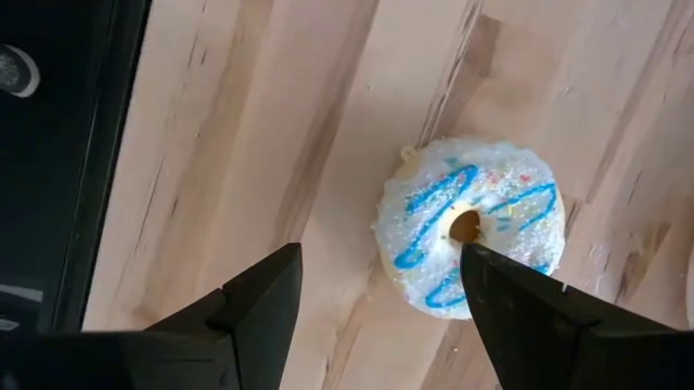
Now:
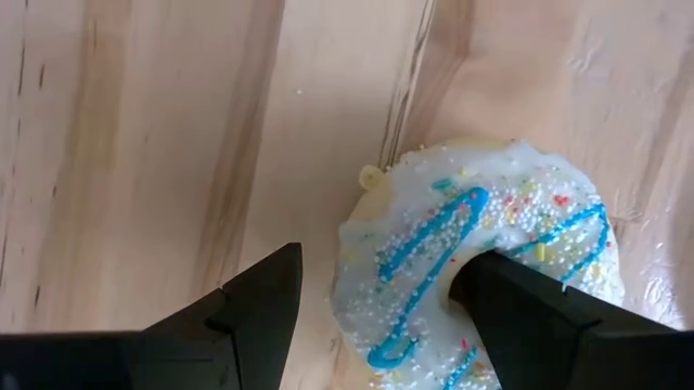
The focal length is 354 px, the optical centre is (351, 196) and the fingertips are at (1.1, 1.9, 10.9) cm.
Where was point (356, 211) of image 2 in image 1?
[396, 175]
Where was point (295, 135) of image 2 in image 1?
[364, 117]
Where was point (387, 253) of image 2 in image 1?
[413, 197]
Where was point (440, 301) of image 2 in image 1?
[443, 232]
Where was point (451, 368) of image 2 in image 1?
[445, 275]
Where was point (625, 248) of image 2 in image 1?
[578, 219]
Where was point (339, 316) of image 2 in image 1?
[381, 234]
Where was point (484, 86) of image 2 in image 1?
[493, 98]
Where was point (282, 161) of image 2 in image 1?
[351, 134]
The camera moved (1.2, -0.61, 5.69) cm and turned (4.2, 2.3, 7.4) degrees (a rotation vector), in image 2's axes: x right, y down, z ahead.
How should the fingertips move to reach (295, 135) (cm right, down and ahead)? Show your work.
Same point in image 1: (364, 117)
Lens distortion: small
With the camera's turn undone = (364, 117) rotated by (-4.2, -2.3, -7.4) degrees = (341, 144)
Shift in x = 341 - 295 = 46 px
Pixels from centre = 341 - 351 = -10 px
Depth = (focal length * move right - pixels from centre * move ahead) / shift = (354 * 1.2 - (-10) * 5.69) / 46 = (424.8 - (-56.9)) / 46 = 481.7 / 46 = 10.5 cm
Right of the camera = (x - centre x) * depth / focal length = (295 - 351) * 10.5 / 354 = -1.7 cm
Down from the camera = (y - centre y) * depth / focal length = (135 - 196) * 10.5 / 354 = -1.8 cm
From the fingertips = (right, down, depth) - fingertips = (-1.7, -1.8, 10.5) - (1.1, 1.9, 10.9) = (-2.8, -3.7, -0.4) cm
If I closed now, would that point be between the fingertips? no
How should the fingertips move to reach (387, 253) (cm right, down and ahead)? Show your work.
Same point in image 1: (413, 197)
Lens distortion: small
With the camera's turn undone = (413, 197) rotated by (-4.2, -2.3, -7.4) degrees = (400, 216)
Shift in y = 216 - 253 = -37 px
Pixels from centre = 216 - 196 = 20 px
Depth = (focal length * move down - pixels from centre * move ahead) / shift = (354 * (-0.61) - 20 * 5.69) / (-37) = (-215.94 - 113.8) / (-37) = -329.74 / (-37) = 8.9 cm
Right of the camera = (x - centre x) * depth / focal length = (387 - 351) * 8.9 / 354 = 0.9 cm
Down from the camera = (y - centre y) * depth / focal length = (253 - 196) * 8.9 / 354 = 1.4 cm
From the fingertips = (right, down, depth) - fingertips = (0.9, 1.4, 8.9) - (1.1, 1.9, 10.9) = (-0.2, -0.5, -2.0) cm
If I closed now, would that point be between the fingertips? maybe
